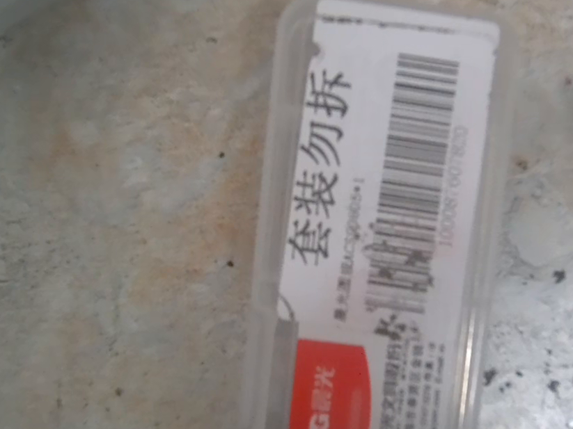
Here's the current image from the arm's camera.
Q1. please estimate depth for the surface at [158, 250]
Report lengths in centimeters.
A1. 9.7

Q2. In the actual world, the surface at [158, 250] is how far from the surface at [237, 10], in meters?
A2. 0.047

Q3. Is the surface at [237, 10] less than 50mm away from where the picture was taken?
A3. No

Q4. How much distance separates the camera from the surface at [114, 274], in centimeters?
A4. 9.9

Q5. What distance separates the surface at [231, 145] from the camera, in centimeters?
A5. 9.5

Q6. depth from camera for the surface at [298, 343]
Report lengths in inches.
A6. 3.6

